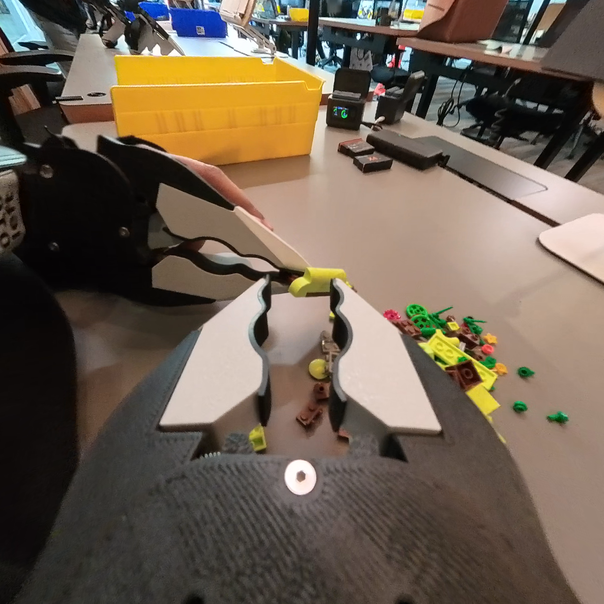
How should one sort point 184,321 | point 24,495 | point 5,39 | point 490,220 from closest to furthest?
point 24,495, point 184,321, point 490,220, point 5,39

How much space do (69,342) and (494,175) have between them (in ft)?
1.99

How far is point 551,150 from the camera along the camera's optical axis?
1.44 m

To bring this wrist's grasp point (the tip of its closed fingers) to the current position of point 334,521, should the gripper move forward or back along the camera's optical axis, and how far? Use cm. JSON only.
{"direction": "back", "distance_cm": 10.9}

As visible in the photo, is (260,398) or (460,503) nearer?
(460,503)

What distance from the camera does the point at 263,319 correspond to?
0.341 ft

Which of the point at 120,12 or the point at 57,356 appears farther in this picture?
the point at 120,12

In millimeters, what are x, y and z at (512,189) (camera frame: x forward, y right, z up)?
(402, 335, 179)

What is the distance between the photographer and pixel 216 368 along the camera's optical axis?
0.08 meters

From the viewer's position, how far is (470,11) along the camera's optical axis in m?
1.49

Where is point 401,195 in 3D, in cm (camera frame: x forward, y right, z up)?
(37.1, 14.5, 15.5)

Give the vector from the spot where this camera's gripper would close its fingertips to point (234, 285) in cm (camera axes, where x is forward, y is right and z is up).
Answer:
(1.1, -4.3, -0.4)

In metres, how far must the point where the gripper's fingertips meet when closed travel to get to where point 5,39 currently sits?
2.71

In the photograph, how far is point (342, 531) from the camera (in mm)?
43

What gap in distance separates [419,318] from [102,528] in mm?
217

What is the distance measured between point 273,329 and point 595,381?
0.25m

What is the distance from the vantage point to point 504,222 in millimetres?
337

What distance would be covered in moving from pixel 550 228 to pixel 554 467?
0.32 m

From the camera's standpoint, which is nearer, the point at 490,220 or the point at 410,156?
the point at 490,220

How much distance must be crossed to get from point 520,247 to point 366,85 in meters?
0.46

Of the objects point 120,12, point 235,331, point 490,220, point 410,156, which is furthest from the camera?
point 120,12

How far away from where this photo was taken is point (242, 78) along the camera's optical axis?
0.48m

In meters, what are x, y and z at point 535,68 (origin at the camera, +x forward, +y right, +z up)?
(1.168, 1.077, 1.076)

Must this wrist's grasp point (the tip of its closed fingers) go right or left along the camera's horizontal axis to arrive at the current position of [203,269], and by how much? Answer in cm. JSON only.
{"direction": "left", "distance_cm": 6.2}

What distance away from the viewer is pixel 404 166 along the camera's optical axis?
43.8cm

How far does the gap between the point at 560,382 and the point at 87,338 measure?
14.36 inches

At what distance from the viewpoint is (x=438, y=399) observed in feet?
0.23
